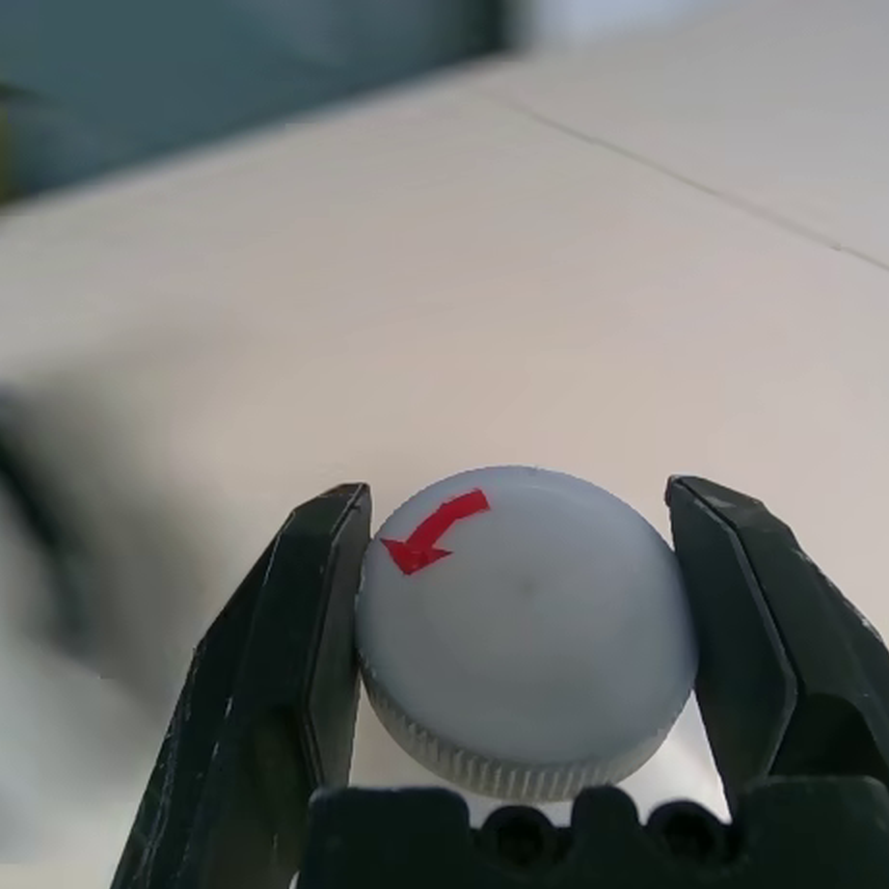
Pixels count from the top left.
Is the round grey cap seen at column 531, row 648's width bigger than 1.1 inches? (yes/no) Yes
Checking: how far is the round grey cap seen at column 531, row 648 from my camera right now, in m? 0.101 metres
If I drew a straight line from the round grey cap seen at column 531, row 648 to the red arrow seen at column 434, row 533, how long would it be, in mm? 23 millimetres
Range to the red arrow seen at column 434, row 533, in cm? 11.4 centimetres
